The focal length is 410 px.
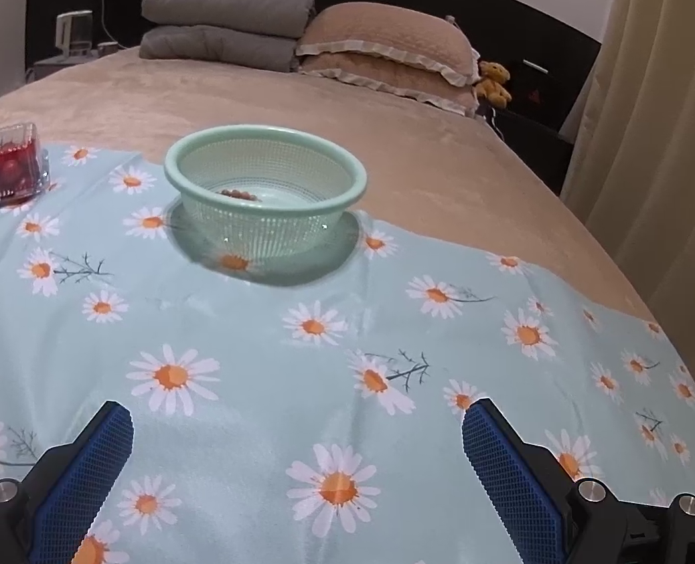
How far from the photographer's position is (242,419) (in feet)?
0.818

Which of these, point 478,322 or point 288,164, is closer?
point 478,322

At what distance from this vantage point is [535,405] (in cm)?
31.4

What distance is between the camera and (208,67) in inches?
46.40

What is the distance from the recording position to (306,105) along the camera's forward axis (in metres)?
0.929

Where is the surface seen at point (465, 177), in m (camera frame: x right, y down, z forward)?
(0.231, -0.200, 0.760)

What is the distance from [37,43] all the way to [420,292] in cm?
246.0

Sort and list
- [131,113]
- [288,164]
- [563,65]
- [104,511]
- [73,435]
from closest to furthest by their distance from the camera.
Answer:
[104,511], [73,435], [288,164], [131,113], [563,65]

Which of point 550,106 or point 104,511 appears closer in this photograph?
point 104,511

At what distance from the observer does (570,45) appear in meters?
1.547

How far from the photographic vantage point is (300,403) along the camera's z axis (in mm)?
273

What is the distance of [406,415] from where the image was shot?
0.286 m

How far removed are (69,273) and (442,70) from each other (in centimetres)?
139.5

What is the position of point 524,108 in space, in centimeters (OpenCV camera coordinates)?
(86.7, -81.9, 171.7)

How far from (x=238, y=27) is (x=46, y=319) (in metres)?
1.378

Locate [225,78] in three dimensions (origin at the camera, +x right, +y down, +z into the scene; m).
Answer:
(-0.333, -0.587, 1.041)

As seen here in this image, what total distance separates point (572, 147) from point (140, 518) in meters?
1.946

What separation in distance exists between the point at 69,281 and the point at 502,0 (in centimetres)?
200.3

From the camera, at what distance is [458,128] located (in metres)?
1.147

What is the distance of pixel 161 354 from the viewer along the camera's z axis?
0.892ft

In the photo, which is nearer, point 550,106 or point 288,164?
point 288,164

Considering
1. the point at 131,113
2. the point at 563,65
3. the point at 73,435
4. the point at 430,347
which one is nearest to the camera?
the point at 73,435

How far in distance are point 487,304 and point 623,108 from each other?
140.8 centimetres
